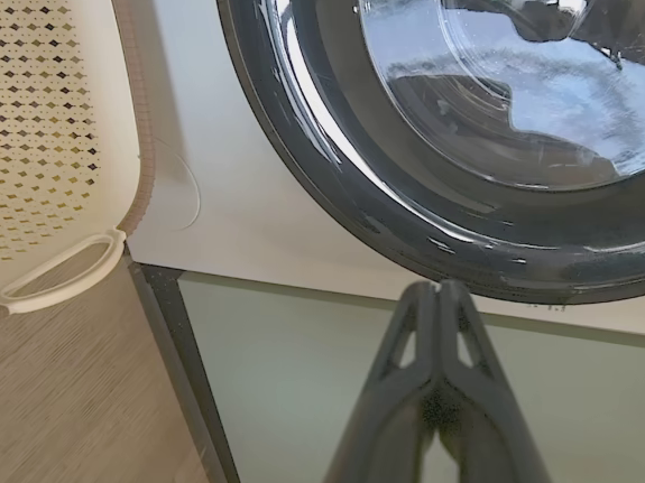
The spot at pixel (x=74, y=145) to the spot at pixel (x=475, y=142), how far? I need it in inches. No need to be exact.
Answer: 13 inches
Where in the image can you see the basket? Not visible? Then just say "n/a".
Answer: (x=1, y=55)
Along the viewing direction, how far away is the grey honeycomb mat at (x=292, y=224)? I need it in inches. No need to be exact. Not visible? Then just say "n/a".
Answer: n/a
